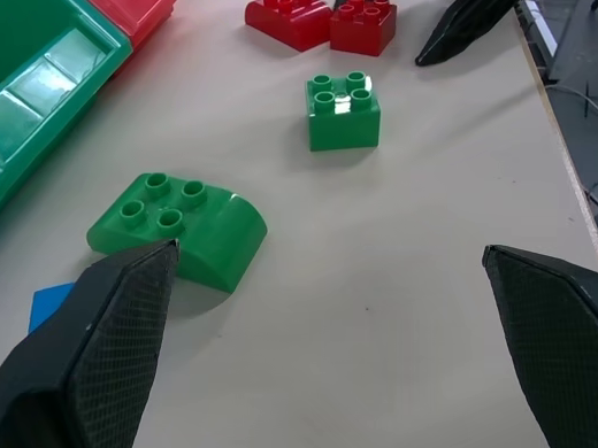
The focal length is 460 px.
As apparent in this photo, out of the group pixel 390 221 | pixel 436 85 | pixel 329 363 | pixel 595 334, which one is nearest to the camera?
pixel 595 334

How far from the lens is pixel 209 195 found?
6.43 inches

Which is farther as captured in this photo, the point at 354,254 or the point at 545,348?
the point at 354,254

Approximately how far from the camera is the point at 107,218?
16.1cm

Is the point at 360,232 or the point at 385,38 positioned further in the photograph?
the point at 385,38

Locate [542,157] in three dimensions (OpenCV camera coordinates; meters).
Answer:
(0.098, -0.027, 0.181)

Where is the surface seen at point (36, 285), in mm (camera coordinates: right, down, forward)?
(-97, 23, 166)

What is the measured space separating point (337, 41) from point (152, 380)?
0.232 m

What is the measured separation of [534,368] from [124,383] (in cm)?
7.2

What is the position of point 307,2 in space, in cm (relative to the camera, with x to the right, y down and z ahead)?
(0.5, -13.6, 27.9)

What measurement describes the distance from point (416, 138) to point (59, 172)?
166 mm

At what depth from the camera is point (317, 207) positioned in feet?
0.581

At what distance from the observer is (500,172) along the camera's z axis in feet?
0.585

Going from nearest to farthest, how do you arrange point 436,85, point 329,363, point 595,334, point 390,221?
point 595,334 < point 329,363 < point 390,221 < point 436,85

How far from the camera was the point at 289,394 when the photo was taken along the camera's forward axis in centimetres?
12.5

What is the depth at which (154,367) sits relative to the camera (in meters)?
0.087

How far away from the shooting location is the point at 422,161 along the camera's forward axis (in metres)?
0.189

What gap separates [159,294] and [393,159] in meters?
0.130

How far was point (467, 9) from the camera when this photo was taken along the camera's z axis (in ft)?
0.824

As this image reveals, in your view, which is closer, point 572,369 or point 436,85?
point 572,369

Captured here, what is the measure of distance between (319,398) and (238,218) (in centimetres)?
6.8

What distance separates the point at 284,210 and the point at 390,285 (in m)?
0.054

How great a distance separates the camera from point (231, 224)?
158 millimetres
